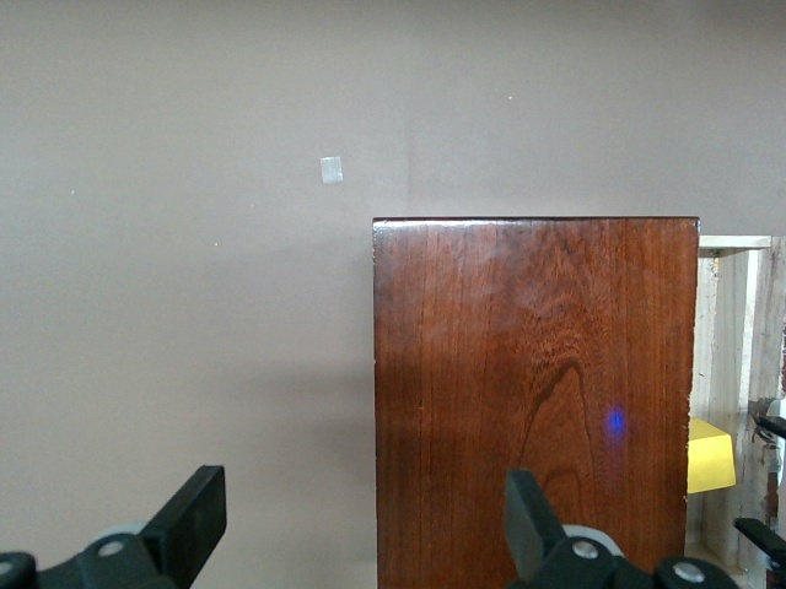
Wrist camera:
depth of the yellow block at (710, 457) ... 42.6 cm
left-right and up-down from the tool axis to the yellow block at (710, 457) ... 29.3 cm to the right, 10.2 cm down
